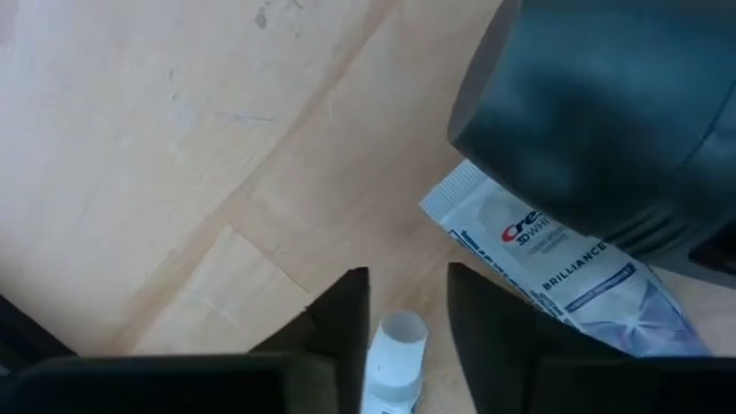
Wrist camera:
Could you check which is nearer to the camera, point (363, 119) or point (174, 269)?
(a) point (174, 269) (b) point (363, 119)
-> (b)
how much deeper in the frame is point (631, 221) than point (59, 374)
(a) 2.6 cm (b) 5.2 cm
-> (a)
What is the depth value of point (447, 321)?
(a) 5.8 cm (b) 12.3 cm
-> (b)
Between point (363, 119) and point (447, 321), what's the distance?
(a) 4.2 cm (b) 2.5 cm (c) 7.1 cm
-> (c)
